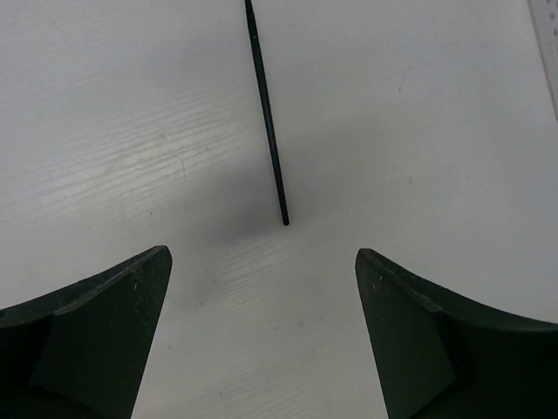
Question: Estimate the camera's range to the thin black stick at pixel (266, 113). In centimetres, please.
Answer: 23.4 centimeters

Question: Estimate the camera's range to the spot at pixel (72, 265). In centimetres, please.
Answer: 22.7 centimeters

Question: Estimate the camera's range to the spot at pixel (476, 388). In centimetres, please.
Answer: 6.3 centimeters

